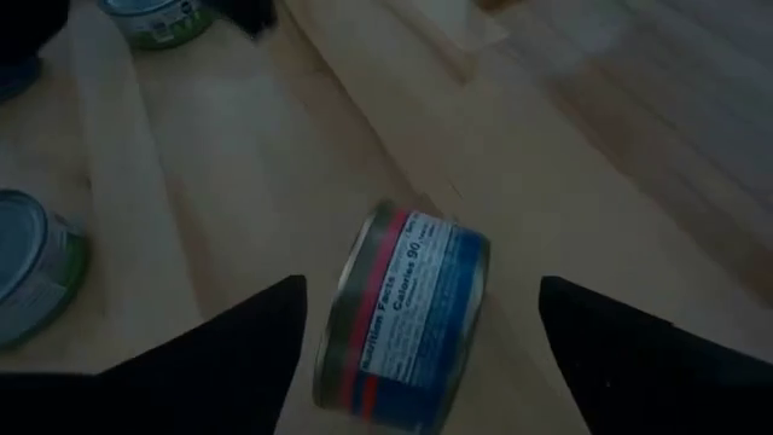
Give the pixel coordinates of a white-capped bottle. I can't find the white-capped bottle in this picture.
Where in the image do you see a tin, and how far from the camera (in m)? x=401, y=317, 0.120 metres
